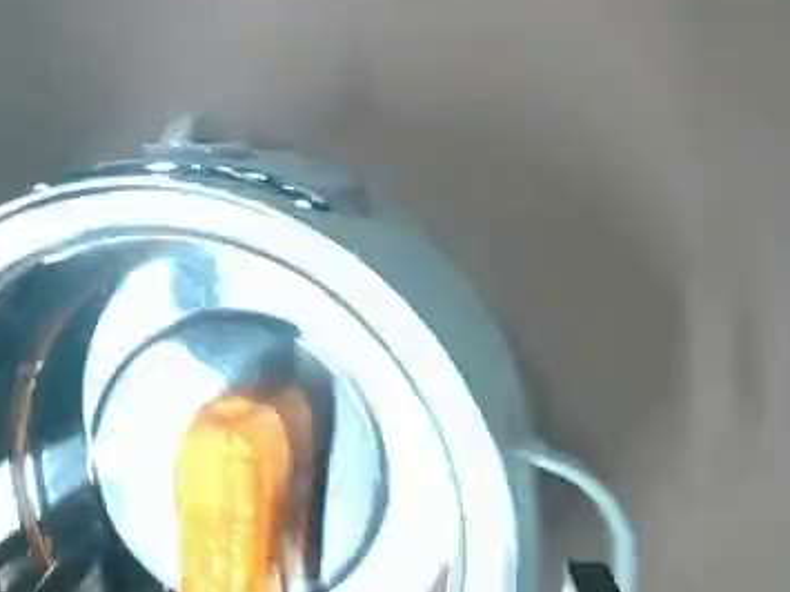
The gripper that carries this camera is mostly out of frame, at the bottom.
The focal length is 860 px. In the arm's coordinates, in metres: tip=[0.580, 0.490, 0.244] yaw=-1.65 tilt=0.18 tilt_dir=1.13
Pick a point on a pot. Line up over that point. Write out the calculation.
Pot: pixel (492, 475)
Spot straight below the gripper: (457, 368)
Error right in the image ≈ 0.023 m
Error up in the image ≈ -0.009 m
Image right, in the arm's axes = (cos(yaw), sin(yaw)) = (cos(-1.65), sin(-1.65)) = (-0.079, -0.997)
Image up, in the arm's axes = (-sin(yaw), cos(yaw)) = (0.997, -0.079)
Move = error right × image right + error up × image up = 0.023 × (-0.079, -0.997) + (-0.009) × (0.997, -0.079) = (-0.011, -0.022) m
Target = tip + move = (0.580, 0.490) + (-0.011, -0.022) = (0.569, 0.468) m
Distance to move = √((-0.011)² + (-0.022)²) = 0.025 m
Lined up to begin with (within 0.02 m)? 0.025 ≥ 0.02, so no
